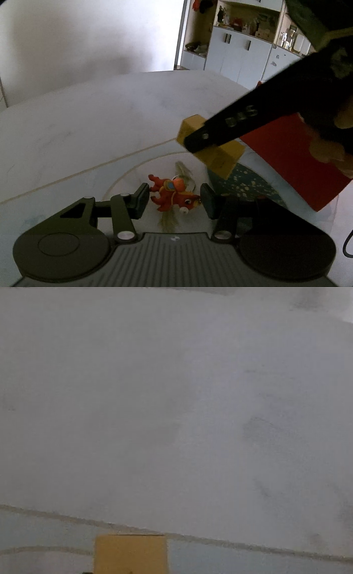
1. distance from camera to the white table at (141, 394) in cm?
31.3
2. distance from camera to pixel (256, 332) in cm?
38.0
3. distance from camera to pixel (153, 392) in cm?
31.5
4. distance from camera to pixel (243, 451) in cm?
27.7
5. distance from camera to pixel (342, 367) in cm?
35.2
6. distance from camera to pixel (323, 481) in cm?
26.2
7. From the viewpoint of this shot, is pixel (262, 381) under 20 cm away? Answer yes or no.
no
